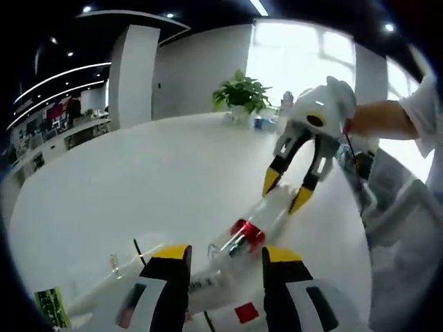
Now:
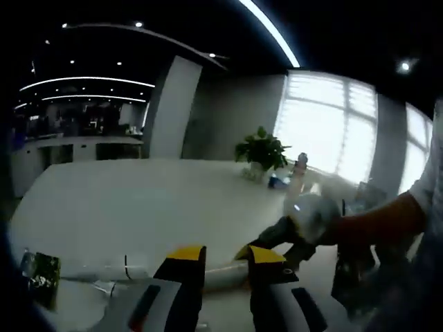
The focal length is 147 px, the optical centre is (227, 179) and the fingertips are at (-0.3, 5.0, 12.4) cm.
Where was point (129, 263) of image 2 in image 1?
[143, 250]
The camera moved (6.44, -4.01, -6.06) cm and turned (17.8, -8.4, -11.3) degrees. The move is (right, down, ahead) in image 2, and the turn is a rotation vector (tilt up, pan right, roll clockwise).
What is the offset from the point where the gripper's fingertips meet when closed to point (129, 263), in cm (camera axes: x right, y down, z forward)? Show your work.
Match in image 1: (143, 250)
Lens distortion: too large to triangulate
Estimated depth ≈ 16.3 cm
Right of the camera ≈ -15.4 cm
Down from the camera ≈ 13.2 cm
Offset = (right, down, depth) − fingertips = (-15.4, 13.2, 16.3) − (-0.3, 5.0, 12.4) = (-15.1, 8.2, 3.9) cm
Between the fingers? no
